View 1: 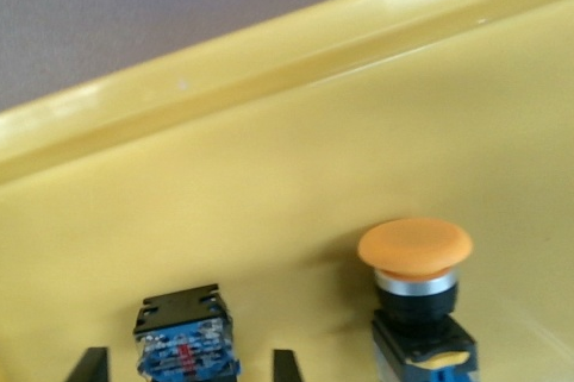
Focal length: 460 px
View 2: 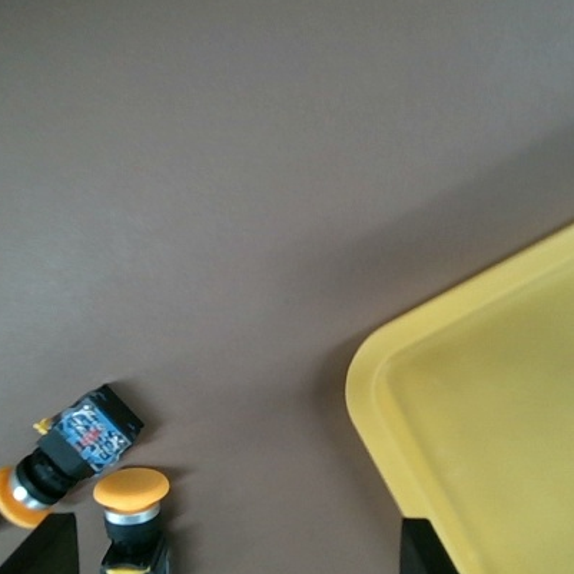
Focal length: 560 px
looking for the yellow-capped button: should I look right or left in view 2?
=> left
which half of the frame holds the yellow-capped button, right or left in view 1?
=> right
